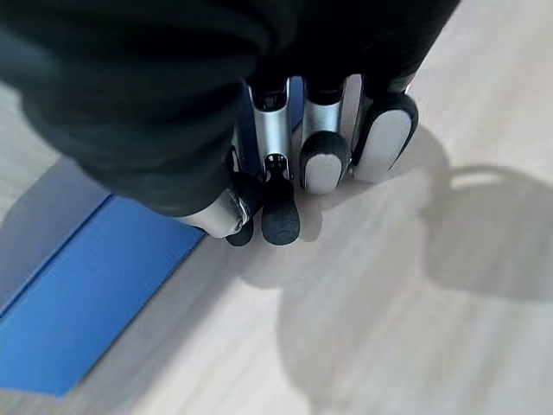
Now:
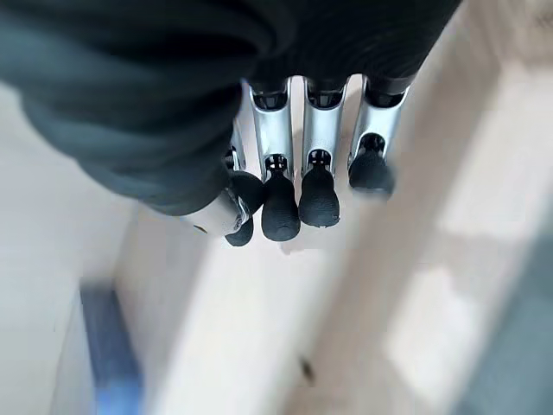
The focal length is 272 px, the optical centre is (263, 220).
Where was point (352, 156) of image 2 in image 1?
moved
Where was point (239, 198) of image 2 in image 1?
on the gripper
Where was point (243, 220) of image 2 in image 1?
on the gripper
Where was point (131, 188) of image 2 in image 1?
on the gripper
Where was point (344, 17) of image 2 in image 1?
on the gripper
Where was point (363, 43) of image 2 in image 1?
on the gripper
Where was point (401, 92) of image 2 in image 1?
on the gripper
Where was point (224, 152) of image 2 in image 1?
on the gripper
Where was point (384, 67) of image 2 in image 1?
on the gripper
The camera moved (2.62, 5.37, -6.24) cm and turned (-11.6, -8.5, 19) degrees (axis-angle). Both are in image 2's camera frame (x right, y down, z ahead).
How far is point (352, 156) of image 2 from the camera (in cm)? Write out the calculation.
Match in image 1: it moved, so can't triangulate
Depth by eye ≈ 13.1 cm
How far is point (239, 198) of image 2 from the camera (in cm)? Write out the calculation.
Match in image 1: it moves with the camera, so can't triangulate
Depth by eye ≈ 10.6 cm
